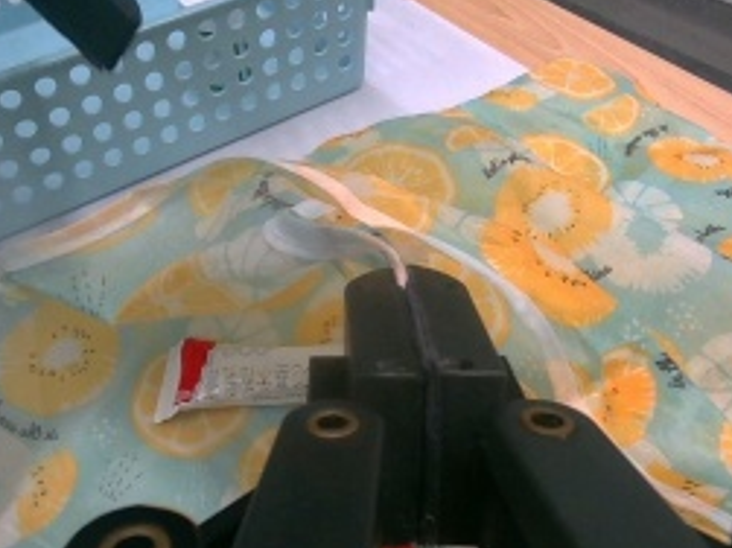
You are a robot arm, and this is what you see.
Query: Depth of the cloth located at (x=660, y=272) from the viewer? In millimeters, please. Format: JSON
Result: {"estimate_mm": 237}
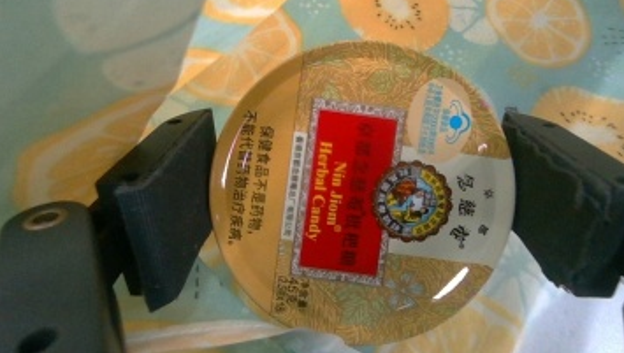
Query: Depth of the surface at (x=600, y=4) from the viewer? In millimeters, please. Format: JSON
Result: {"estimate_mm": 166}
